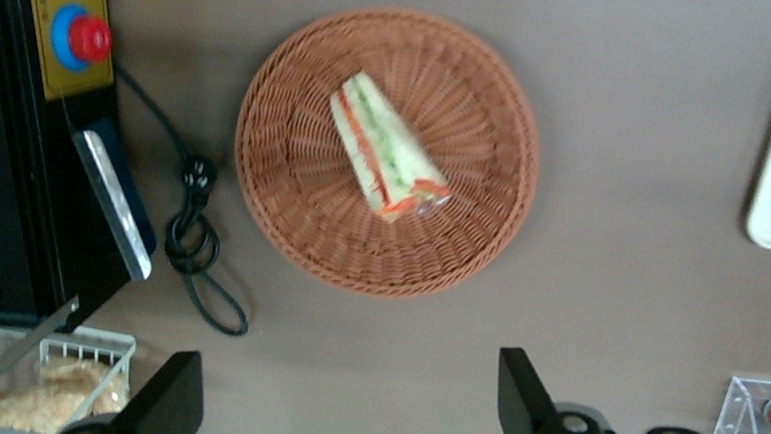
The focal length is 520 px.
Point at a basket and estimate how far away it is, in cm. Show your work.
Position in the image: (453, 90)
Endpoints: (236, 152), (537, 152)
Size in pixels = 537 − 236 = 301 px
Actual size ≈ 29.4 cm
Depth = focal length × actual size / size in pixels = 520 × 29.4 / 301 = 50.8 cm
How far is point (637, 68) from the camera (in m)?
0.523
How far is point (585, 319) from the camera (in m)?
0.606
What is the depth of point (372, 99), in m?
0.493
